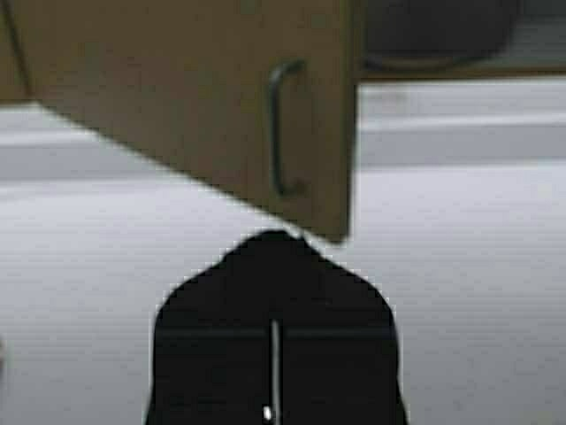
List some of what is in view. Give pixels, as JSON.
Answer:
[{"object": "pot", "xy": [438, 30]}]

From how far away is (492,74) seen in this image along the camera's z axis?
1.990 ft

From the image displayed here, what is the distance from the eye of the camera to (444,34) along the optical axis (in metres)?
0.602
